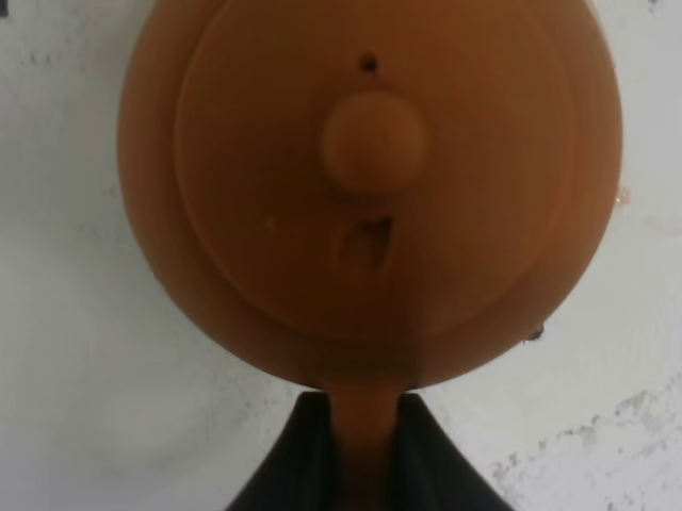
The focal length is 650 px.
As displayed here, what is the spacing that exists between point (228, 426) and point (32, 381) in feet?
0.167

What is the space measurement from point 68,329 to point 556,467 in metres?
0.133

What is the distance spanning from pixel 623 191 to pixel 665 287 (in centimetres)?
2.8

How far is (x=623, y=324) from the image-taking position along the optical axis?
0.173m

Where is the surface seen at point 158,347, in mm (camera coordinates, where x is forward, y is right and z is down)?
(168, -47, 25)

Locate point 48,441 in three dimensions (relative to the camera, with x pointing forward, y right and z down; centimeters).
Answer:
(16.9, -7.5, 4.9)

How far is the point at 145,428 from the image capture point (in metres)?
0.170

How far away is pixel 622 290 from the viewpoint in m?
0.172

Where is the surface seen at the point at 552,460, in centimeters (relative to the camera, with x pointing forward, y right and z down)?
(17.6, 5.7, 5.6)

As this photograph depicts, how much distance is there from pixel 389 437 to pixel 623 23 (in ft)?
0.415

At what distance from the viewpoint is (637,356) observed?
17.4 centimetres

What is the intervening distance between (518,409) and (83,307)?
0.116 m

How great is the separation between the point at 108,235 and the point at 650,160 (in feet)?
0.459

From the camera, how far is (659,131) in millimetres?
168

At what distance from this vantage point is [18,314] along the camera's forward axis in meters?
0.165

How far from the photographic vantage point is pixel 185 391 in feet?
0.556

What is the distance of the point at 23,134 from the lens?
6.36 inches

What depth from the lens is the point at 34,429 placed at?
0.553ft
